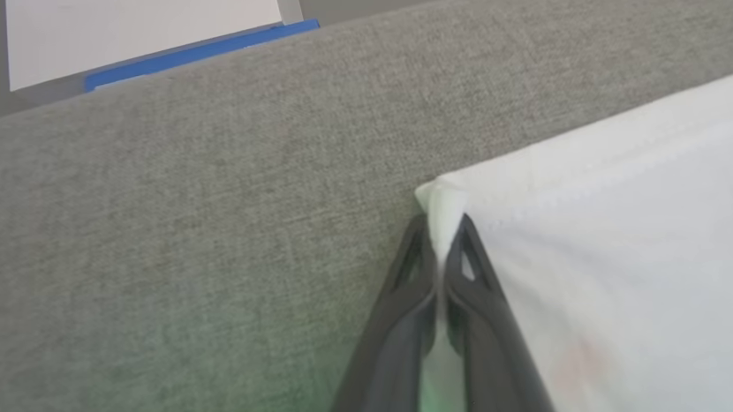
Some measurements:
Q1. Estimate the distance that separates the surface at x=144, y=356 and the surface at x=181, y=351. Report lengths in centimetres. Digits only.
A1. 0.8

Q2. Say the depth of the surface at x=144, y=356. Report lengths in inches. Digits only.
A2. 3.8

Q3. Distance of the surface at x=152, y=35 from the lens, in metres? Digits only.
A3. 0.369

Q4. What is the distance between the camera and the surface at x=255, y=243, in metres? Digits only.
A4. 0.101

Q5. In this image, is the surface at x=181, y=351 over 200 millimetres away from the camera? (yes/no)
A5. No.

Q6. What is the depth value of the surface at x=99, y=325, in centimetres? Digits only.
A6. 10.1

